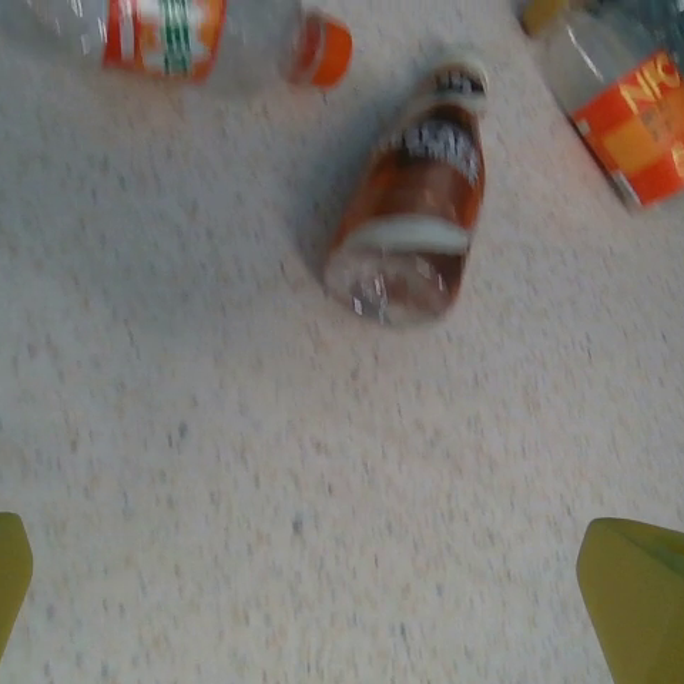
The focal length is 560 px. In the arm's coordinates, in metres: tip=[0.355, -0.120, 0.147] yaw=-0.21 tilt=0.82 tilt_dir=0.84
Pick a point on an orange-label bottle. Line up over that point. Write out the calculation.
Orange-label bottle: at (647, 128)
Where the gripper would land: (138, 499)
Error right in the image ≈ 0.270 m
Error up in the image ≈ 0.206 m
Image right, in the arm's axes = (cos(yaw), sin(yaw)) = (cos(-0.21), sin(-0.21)) = (0.978, -0.208)
Image up, in the arm's axes = (-sin(yaw), cos(yaw)) = (0.208, 0.978)
Move = error right × image right + error up × image up = 0.270 × (0.978, -0.208) + 0.206 × (0.208, 0.978) = (0.307, 0.145) m
Goal = tip + move = (0.355, -0.120) + (0.307, 0.145) = (0.662, 0.025) m
Length of the move = √(0.307² + 0.145²) = 0.340 m
Lined up before the move (within 0.02 m)? 0.340 ≥ 0.02, so no
